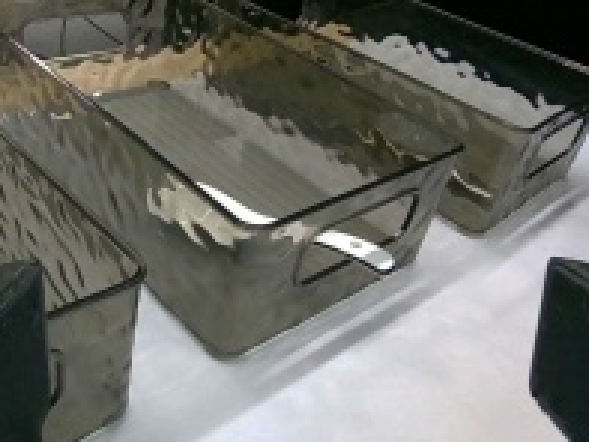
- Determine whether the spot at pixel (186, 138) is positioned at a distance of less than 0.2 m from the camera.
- No.
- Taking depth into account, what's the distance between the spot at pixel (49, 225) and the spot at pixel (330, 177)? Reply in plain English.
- Looks like 0.201 m.
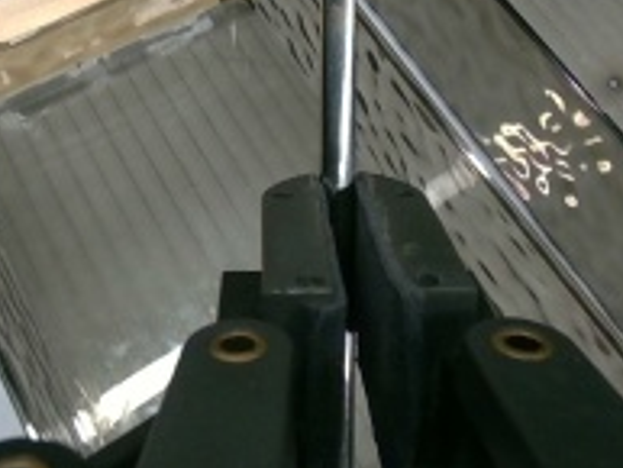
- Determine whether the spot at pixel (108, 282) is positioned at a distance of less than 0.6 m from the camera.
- Yes.
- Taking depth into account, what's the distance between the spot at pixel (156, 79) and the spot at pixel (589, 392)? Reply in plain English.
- Looks like 0.274 m.
